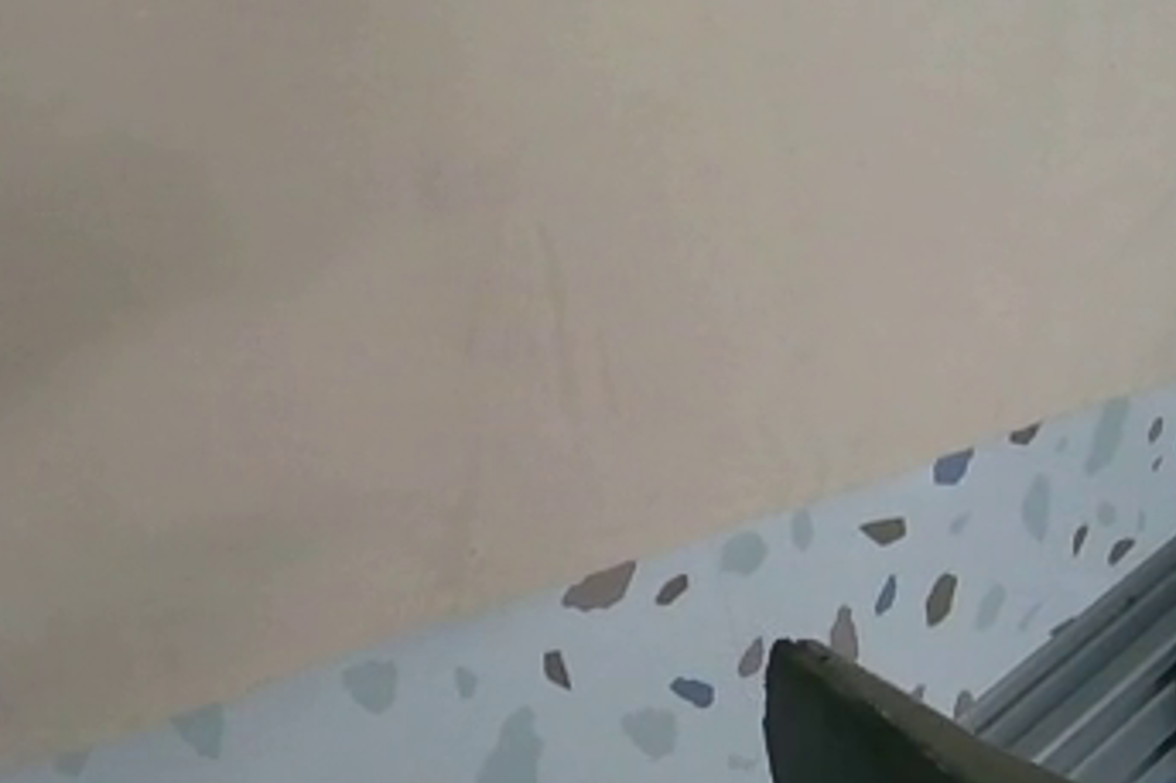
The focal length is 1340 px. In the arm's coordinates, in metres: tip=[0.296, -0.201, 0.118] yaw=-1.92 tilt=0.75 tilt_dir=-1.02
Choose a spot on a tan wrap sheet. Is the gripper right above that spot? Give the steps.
Tan wrap sheet: pixel (452, 107)
Spot straight below the gripper: (107, 444)
Gap right in the picture ~ 0.070 m
Gap up in the picture ~ 0.056 m
Picture right, in the arm's axes = (cos(yaw), sin(yaw)) = (cos(-1.92), sin(-1.92)) = (-0.342, -0.940)
Picture up, in the arm's axes = (-sin(yaw), cos(yaw)) = (0.940, -0.342)
Move = gap right * picture right + gap up * picture up = 0.070 * (-0.342, -0.940) + 0.056 * (0.940, -0.342) = (0.029, -0.085) m
Target = tip + move = (0.296, -0.201) + (0.029, -0.085) = (0.325, -0.286) m
Length of the move = sqrt(0.029**2 + (-0.085)**2) = 0.090 m
Lined up (within 0.02 m)? 0.090 >= 0.02, so no
